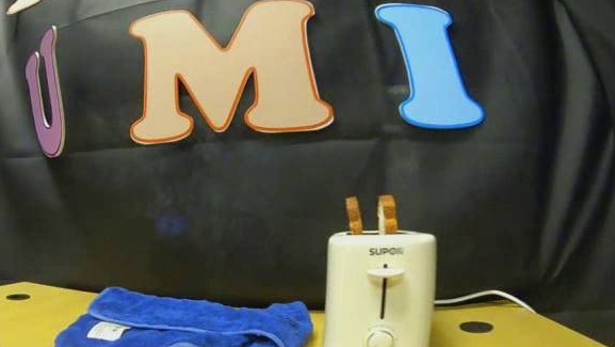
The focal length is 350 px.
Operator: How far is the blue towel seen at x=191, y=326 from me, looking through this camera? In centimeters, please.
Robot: About 37.8cm.
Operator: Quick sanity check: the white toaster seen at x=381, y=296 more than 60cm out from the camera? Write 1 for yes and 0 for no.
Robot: 0
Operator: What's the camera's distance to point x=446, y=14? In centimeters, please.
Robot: About 61.9cm.
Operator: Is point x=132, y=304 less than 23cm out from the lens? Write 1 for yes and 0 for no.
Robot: 0
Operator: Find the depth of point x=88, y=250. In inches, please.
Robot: About 24.1in.
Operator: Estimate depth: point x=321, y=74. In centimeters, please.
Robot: About 61.6cm.
